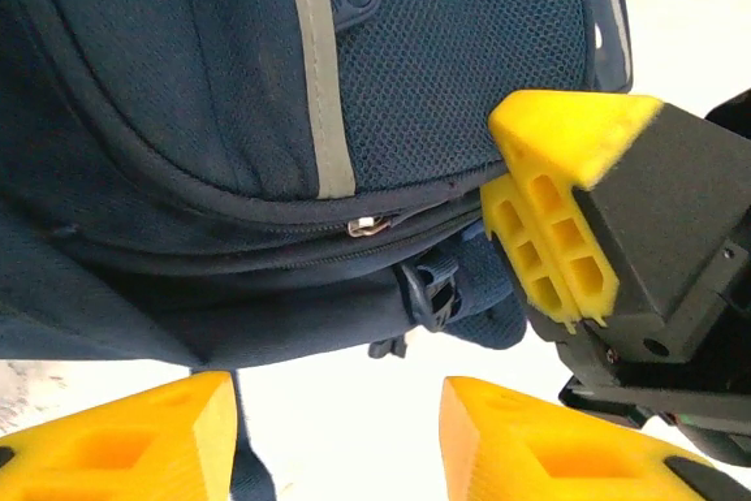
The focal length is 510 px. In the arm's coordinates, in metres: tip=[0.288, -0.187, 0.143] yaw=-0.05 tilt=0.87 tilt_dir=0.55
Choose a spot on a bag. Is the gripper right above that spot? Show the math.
Bag: pixel (208, 151)
Going straight down, the gripper lands at: (166, 331)
Offset right in the picture ≈ -0.001 m
Offset up in the picture ≈ 0.049 m
Picture right, in the arm's axes = (cos(yaw), sin(yaw)) = (cos(-0.05), sin(-0.05)) = (0.999, -0.050)
Picture up, in the arm's axes = (-sin(yaw), cos(yaw)) = (0.050, 0.999)
Move = offset right · picture right + offset up · picture up = -0.001 · (0.999, -0.050) + 0.049 · (0.050, 0.999) = (0.001, 0.049) m
Target = tip + move = (0.288, -0.187) + (0.001, 0.049) = (0.289, -0.138) m
Length of the move = √(0.001² + 0.049²) = 0.049 m
Lined up (within 0.02 m)? 0.049 ≥ 0.02, so no
